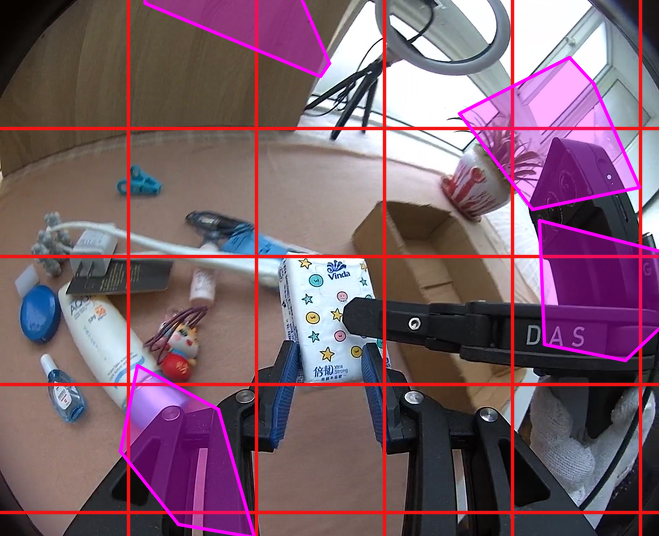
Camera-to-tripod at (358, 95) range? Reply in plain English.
Roughly 38.8 cm.
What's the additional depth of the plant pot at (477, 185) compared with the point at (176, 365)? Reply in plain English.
Close to 32.7 cm.
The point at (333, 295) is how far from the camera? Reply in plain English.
That's 13.6 cm.
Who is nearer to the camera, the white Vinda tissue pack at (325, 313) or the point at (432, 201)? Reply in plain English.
The nearer one is the white Vinda tissue pack at (325, 313).
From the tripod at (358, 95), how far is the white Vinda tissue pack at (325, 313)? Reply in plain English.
45.6 cm
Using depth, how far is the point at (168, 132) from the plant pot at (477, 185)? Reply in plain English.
About 59.8 cm apart.
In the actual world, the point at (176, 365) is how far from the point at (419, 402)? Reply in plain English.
About 14.7 cm.
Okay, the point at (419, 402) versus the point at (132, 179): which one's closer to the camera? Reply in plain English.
It's the point at (419, 402).
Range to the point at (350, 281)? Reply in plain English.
About 14.5 cm from the camera.
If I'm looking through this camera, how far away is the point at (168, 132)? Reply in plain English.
It's 26.6 cm away.
